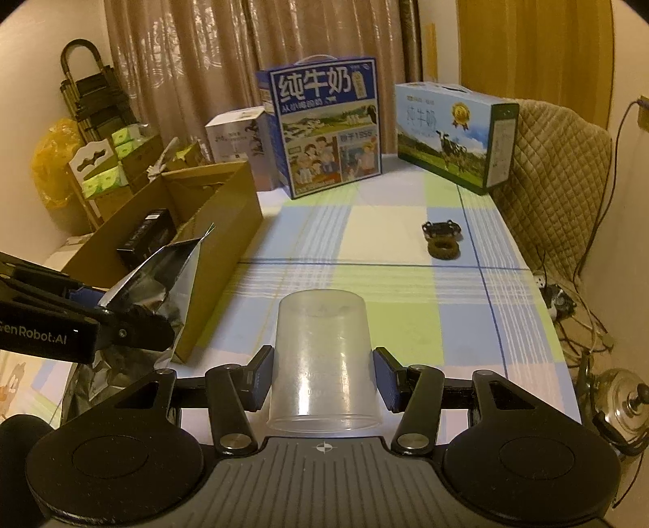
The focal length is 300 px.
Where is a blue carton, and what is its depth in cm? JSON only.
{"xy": [458, 133], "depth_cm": 53.6}
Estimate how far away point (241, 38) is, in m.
1.183
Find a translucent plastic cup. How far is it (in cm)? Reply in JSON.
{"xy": [323, 389], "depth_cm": 11.9}
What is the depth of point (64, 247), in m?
1.280
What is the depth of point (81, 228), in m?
1.401
